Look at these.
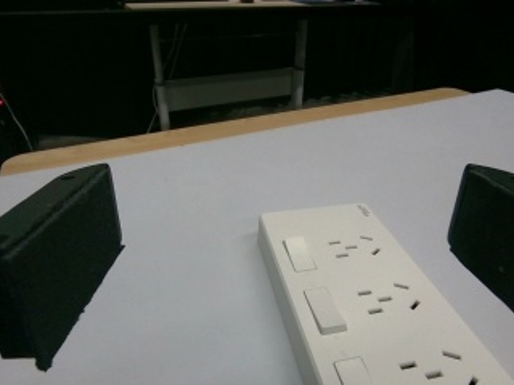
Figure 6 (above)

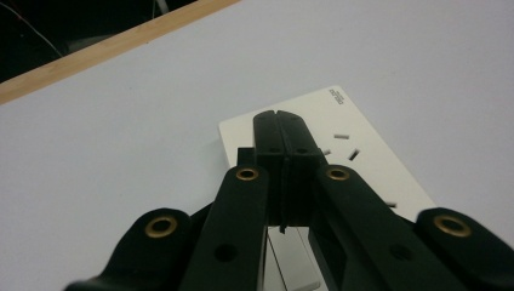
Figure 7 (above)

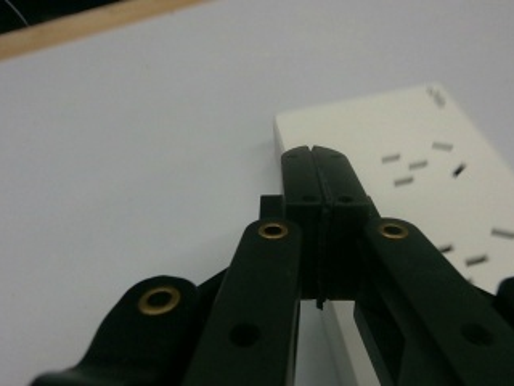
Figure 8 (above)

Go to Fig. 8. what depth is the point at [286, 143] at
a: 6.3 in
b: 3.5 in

a

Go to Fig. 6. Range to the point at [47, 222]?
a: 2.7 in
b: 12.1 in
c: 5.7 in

a

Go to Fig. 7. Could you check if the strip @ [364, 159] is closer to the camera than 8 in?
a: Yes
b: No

a

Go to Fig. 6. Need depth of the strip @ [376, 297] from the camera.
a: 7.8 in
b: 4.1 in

a

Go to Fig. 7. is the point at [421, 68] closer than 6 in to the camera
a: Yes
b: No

b

